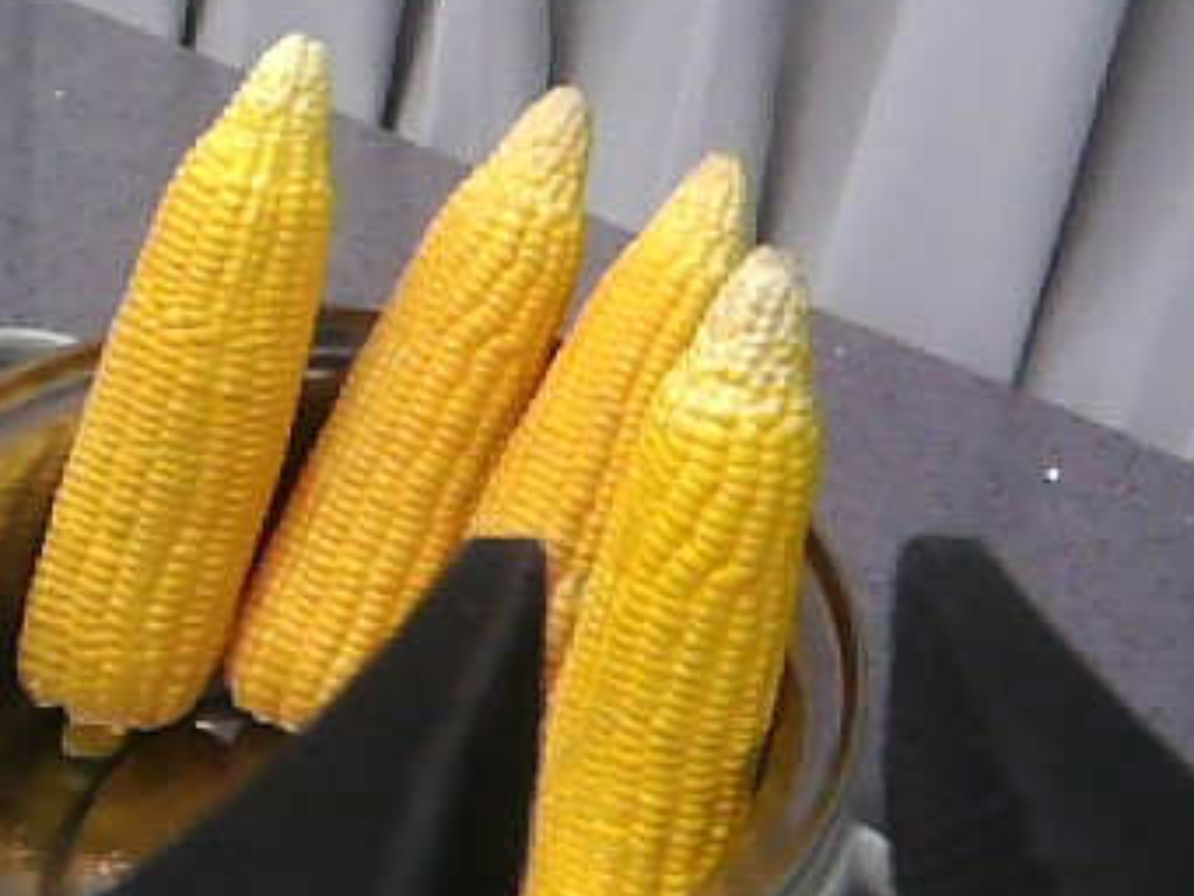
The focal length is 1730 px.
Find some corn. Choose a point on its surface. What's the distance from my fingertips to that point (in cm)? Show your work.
Where the fingertips would meet: pixel (728, 667), depth ≈ 12.0 cm
Corn: pixel (663, 708), depth ≈ 37.7 cm
Forward = object depth - fingertip depth = 37.7 - 12.0 = 25.7 cm
Right of the fingertips ≈ -1.4 cm
Down from the fingertips ≈ 7.3 cm
Straight-line distance = √(forward² + right² + down²) = √(25.7² + (-1.4)² + 7.3²) = 26.8 cm
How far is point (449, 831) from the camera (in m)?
0.080
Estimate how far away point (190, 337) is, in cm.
41.2
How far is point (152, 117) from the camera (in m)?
0.843
